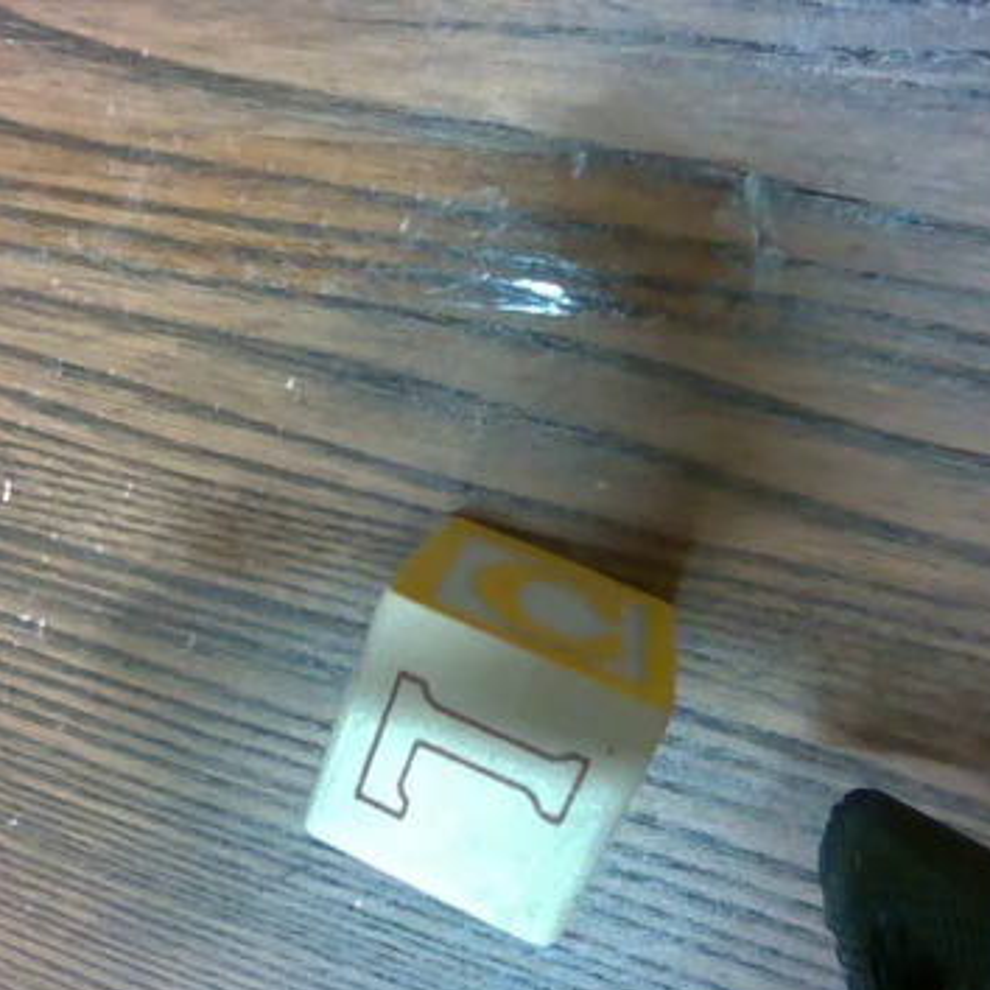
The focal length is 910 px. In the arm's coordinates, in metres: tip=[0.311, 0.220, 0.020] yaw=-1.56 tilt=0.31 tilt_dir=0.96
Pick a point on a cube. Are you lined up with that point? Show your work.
Cube: pixel (513, 694)
Spot straight below the gripper: (387, 831)
Error right in the image ~ 0.012 m
Error up in the image ~ 0.018 m
Image right, in the arm's axes = (cos(yaw), sin(yaw)) = (cos(-1.56), sin(-1.56)) = (0.011, -1.000)
Image up, in the arm's axes = (-sin(yaw), cos(yaw)) = (1.000, 0.011)
Move = error right * image right + error up * image up = 0.012 * (0.011, -1.000) + 0.018 * (1.000, 0.011) = (0.018, -0.012) m
Target = tip + move = (0.311, 0.220) + (0.018, -0.012) = (0.329, 0.208) m
Distance to move = sqrt(0.018**2 + (-0.012)**2) = 0.022 m
Lined up (within 0.02 m)? 0.022 >= 0.02, so no
